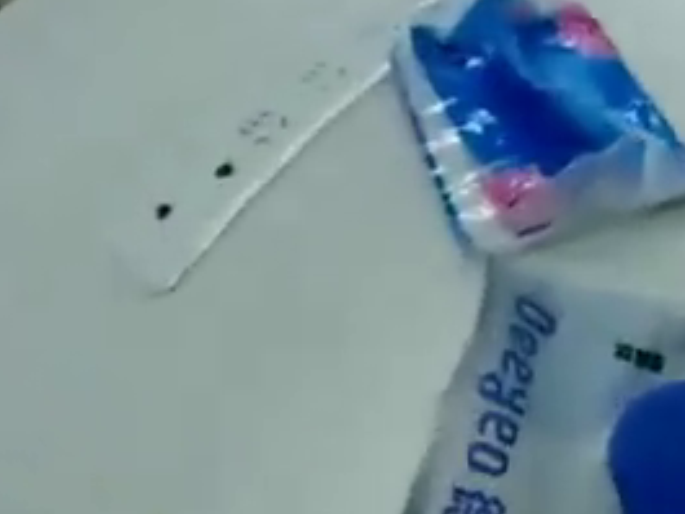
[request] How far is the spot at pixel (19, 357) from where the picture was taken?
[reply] The depth of the spot at pixel (19, 357) is 0.229 m.
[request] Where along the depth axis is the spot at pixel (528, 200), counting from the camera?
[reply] Measured from the camera, the spot at pixel (528, 200) is 0.177 m away.
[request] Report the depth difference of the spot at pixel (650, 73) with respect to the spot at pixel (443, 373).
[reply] The distance from the camera to the spot at pixel (650, 73) minus the distance to the spot at pixel (443, 373) comes out to 0.056 m.
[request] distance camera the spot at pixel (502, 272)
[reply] The distance between the lens and the spot at pixel (502, 272) is 0.163 m.
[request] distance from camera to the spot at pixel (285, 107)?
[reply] As far as I can tell, the spot at pixel (285, 107) is 0.267 m from the camera.
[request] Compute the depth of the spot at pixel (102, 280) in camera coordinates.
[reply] As far as I can tell, the spot at pixel (102, 280) is 0.237 m from the camera.
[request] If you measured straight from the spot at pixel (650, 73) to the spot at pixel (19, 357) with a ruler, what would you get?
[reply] The real-world distance between the spot at pixel (650, 73) and the spot at pixel (19, 357) is approximately 0.335 m.
